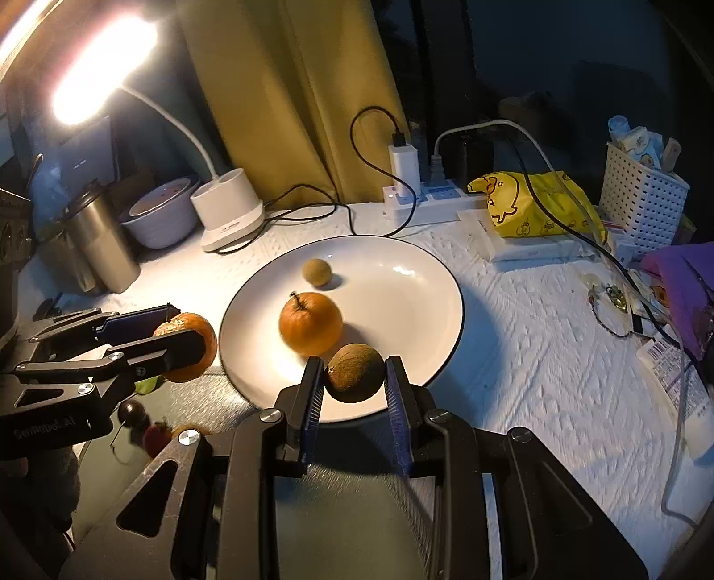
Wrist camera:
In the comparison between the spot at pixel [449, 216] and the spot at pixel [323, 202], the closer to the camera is the spot at pixel [449, 216].
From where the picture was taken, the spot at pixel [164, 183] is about 16.3 in away.
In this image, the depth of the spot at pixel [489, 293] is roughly 8.3 in.
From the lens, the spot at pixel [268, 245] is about 12.8 in away.
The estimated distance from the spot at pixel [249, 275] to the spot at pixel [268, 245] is 2.3 in.
